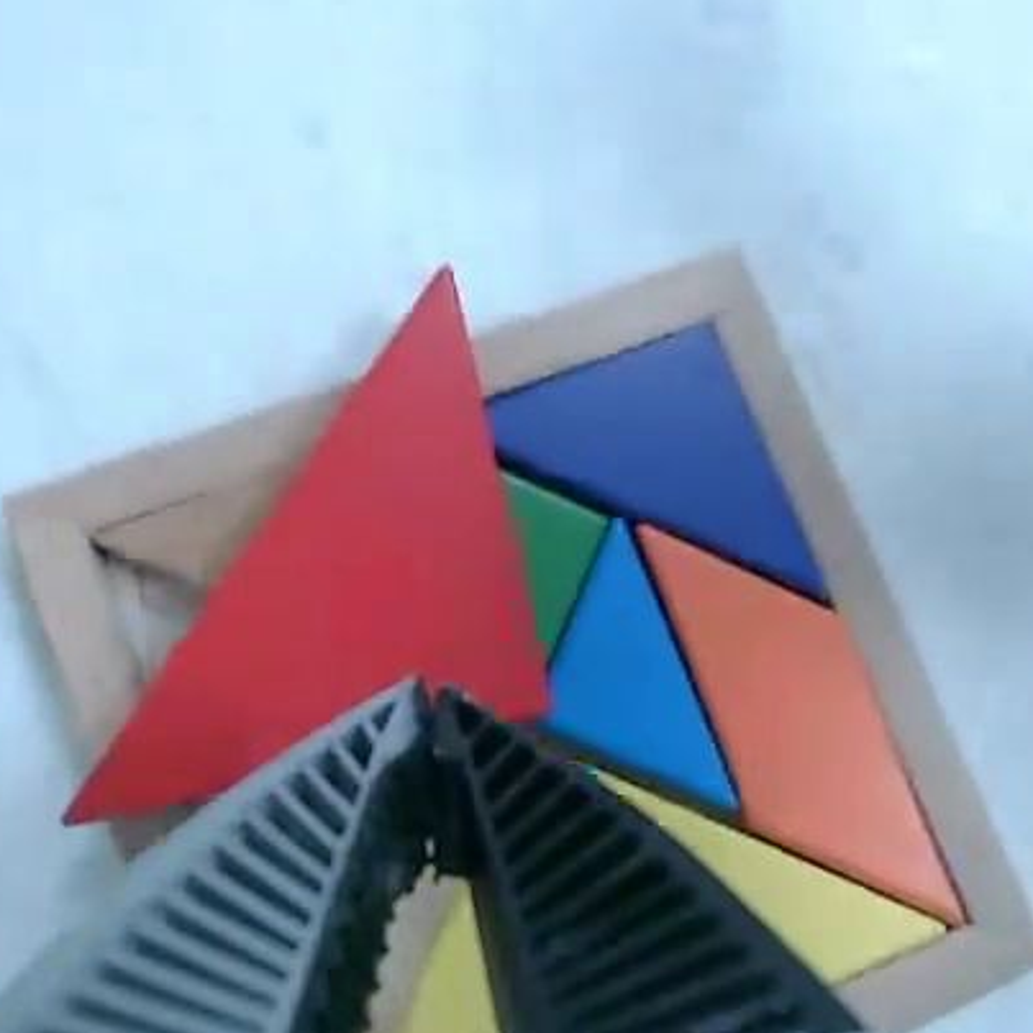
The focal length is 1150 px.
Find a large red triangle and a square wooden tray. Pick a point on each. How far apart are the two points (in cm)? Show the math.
Large red triangle: pixel (347, 575), depth ≈ 17.0 cm
Square wooden tray: pixel (55, 575), depth ≈ 16.9 cm
Difference in the image plane ≈ 4.2 cm
Depth difference = 17.0 − 16.9 = 0.1 cm
Straight-line distance = √(difference in the image plane² + depth difference²) = √(4.2² + 0.1²) = 4.2 cm
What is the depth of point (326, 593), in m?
0.169
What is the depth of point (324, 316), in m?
0.190
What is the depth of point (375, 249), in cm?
19.3
